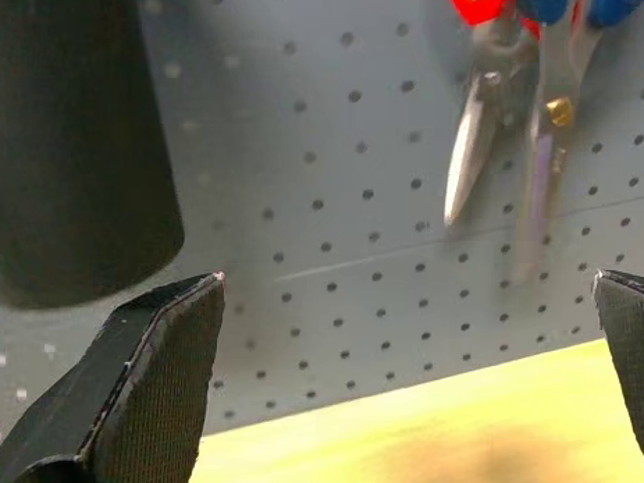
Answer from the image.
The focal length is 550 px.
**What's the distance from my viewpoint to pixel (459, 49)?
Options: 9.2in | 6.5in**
9.2in

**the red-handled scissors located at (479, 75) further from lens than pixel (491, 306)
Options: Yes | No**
No

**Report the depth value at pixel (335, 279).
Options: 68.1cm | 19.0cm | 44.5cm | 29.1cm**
29.1cm

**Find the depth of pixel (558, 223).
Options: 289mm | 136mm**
289mm

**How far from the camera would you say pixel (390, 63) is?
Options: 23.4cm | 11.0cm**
23.4cm

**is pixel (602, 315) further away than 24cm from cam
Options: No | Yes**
No

